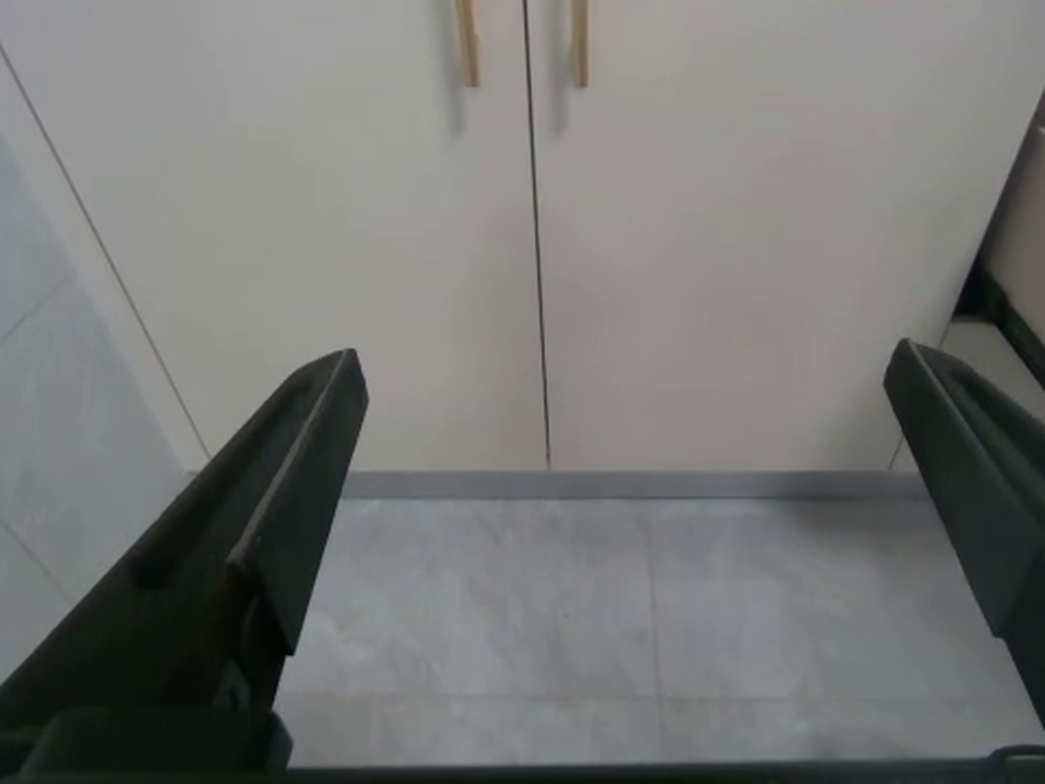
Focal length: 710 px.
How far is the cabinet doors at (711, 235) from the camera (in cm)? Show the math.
Real size ≈ 40.2 cm
Edges: (538, 235), (980, 235)
Size in pixels = 980 - 538 = 442 px
Depth = focal length × real size / size in pixels = 710 × 40.2 / 442 = 64.6 cm
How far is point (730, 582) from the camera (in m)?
0.882
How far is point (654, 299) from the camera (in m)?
0.685
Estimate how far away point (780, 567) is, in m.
0.896
